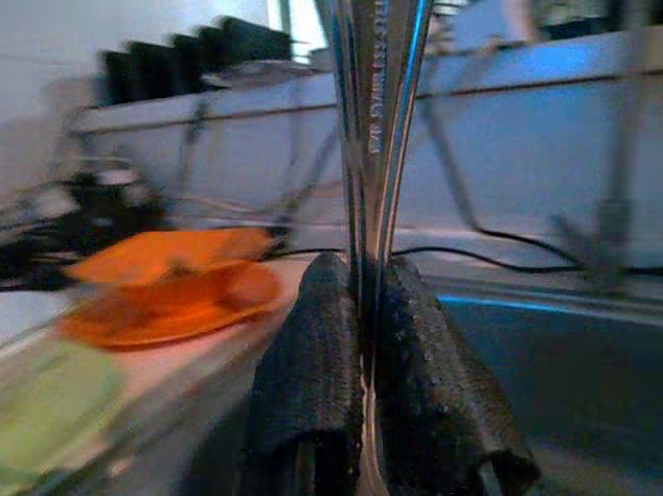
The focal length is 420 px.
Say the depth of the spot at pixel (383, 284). Approximately 3.3 inches
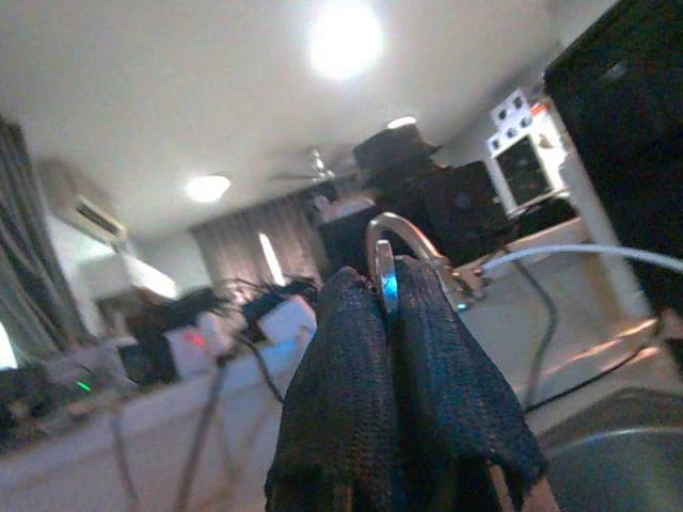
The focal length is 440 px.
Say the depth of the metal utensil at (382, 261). Approximately 3.5 inches
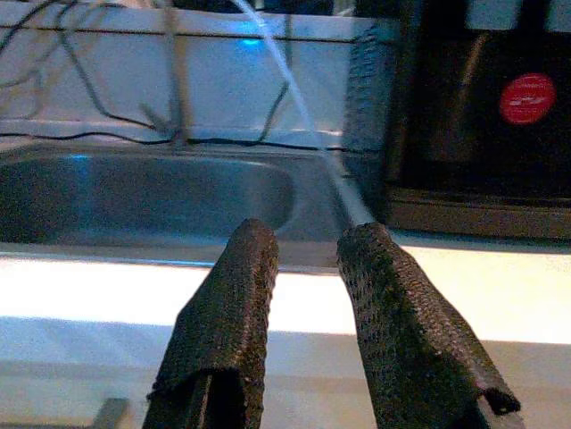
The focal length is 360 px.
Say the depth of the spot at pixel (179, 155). Approximately 24.1 inches
